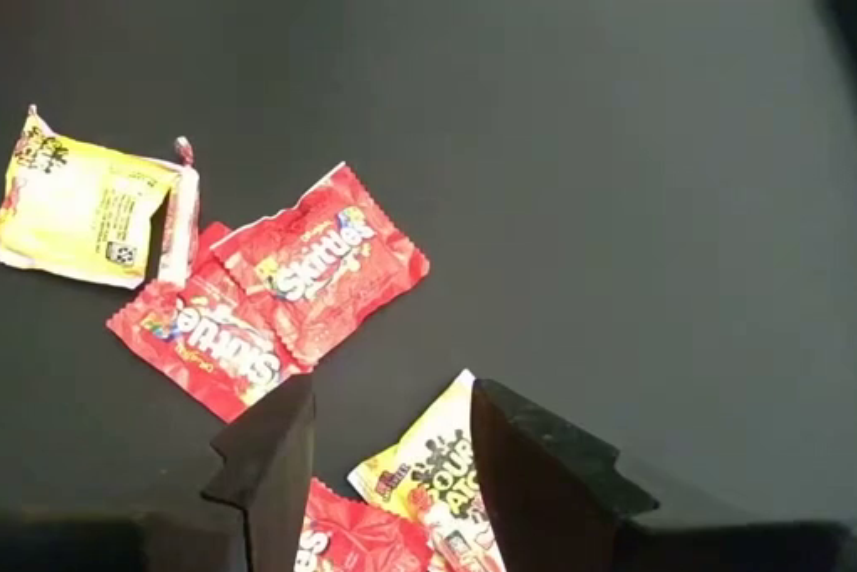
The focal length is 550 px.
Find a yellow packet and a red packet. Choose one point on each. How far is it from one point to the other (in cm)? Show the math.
Yellow packet: pixel (66, 228), depth ≈ 24.0 cm
Red packet: pixel (322, 254), depth ≈ 25.6 cm
Offset in the image plane ≈ 11.3 cm
Depth offset = 25.6 - 24.0 = 1.6 cm
Distance = √(offset in the image plane² + depth offset²) = √(11.3² + 1.6²) = 11.4 cm
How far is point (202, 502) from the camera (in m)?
0.061
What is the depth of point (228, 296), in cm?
24.7
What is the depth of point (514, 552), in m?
0.086
